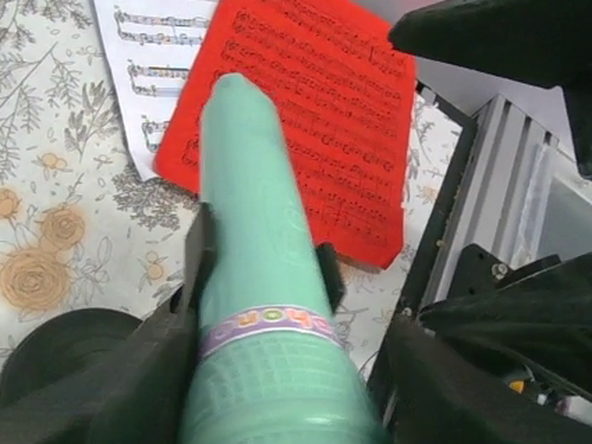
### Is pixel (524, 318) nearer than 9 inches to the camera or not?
yes

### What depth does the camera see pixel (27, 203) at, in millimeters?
Looks like 395 millimeters.

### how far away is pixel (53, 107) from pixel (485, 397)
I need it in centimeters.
Best guess: 41.5 centimeters.

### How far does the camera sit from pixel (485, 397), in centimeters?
That's 8.9 centimeters.

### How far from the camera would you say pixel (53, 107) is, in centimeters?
Pixel (53, 107) sits about 43.4 centimeters away.

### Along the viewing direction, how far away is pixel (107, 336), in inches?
The camera is 14.3 inches from pixel (107, 336).

